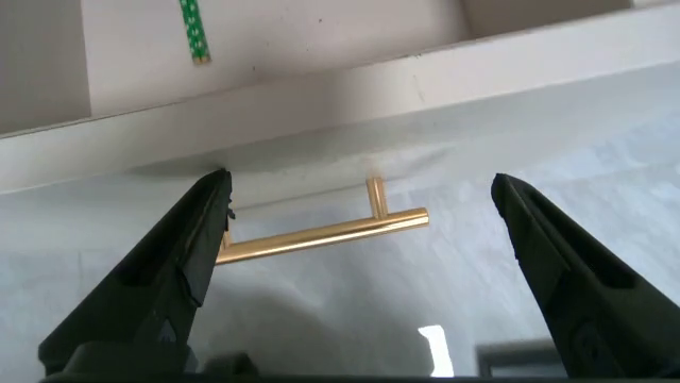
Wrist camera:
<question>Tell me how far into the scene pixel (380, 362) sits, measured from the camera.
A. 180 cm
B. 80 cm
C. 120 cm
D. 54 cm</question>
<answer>D.</answer>
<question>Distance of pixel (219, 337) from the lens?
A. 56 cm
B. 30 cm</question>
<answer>A.</answer>
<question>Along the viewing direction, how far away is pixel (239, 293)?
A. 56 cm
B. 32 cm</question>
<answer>A.</answer>
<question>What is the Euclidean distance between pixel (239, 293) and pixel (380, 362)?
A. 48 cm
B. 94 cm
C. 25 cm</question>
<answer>C.</answer>
